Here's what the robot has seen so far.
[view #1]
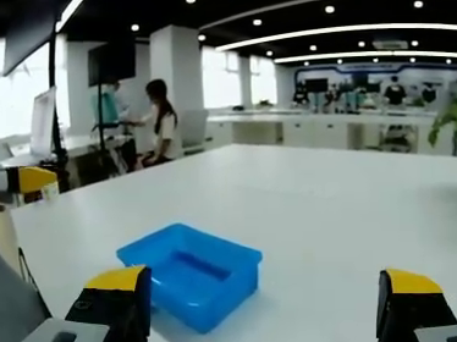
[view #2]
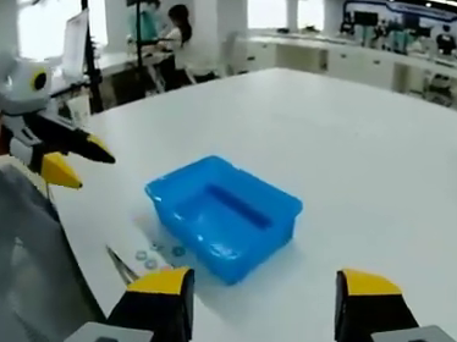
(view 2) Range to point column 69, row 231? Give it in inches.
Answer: The depth is 12.6in.
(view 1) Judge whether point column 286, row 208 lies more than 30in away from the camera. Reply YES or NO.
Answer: NO
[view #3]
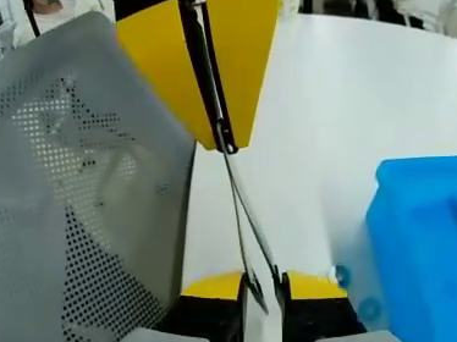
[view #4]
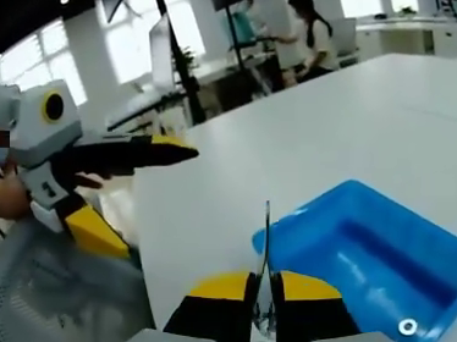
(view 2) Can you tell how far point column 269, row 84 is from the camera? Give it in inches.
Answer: Looks like 37.4in.
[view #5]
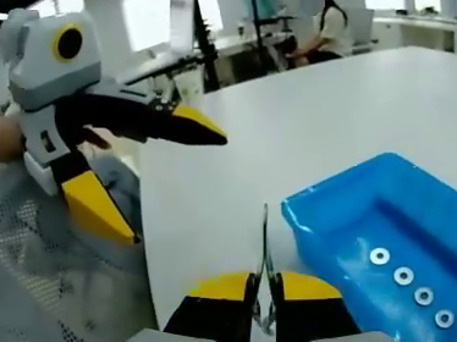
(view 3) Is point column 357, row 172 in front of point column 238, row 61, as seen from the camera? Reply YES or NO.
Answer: NO
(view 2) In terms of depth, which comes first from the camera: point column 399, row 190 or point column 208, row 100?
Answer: Point column 399, row 190 is closest.
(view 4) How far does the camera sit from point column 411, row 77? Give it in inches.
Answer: Close to 23.2in.
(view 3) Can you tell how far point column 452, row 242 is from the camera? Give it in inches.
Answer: Around 5.6in.
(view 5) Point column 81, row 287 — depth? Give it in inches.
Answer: It's roughly 6.9in from the lens.
